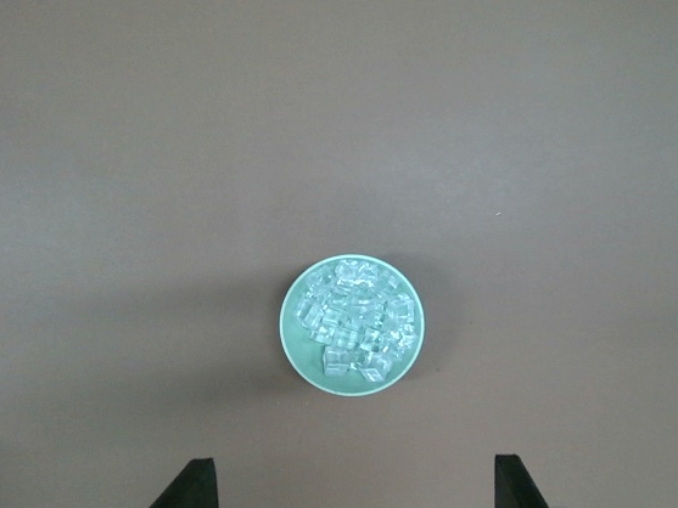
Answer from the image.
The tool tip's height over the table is 32.8 centimeters.
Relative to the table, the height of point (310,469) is 0.0 centimeters.
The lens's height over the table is 48.3 centimeters.
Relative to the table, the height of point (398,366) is 4.2 centimeters.
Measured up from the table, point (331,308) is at 3.6 centimeters.
